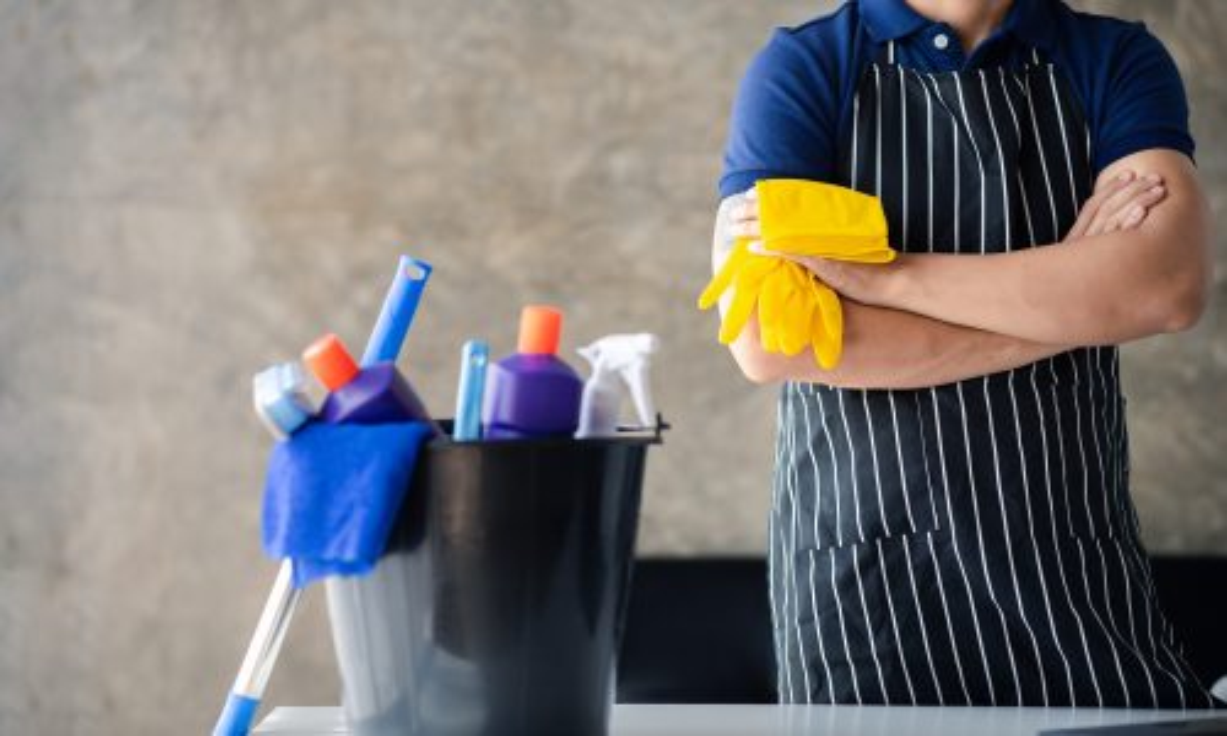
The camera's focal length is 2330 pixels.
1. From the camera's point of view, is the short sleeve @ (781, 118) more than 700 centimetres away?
Nope
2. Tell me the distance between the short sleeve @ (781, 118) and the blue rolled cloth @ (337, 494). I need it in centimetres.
117.9 centimetres
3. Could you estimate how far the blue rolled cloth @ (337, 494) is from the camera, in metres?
1.743 metres
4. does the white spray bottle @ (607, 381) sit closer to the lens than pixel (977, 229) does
Yep
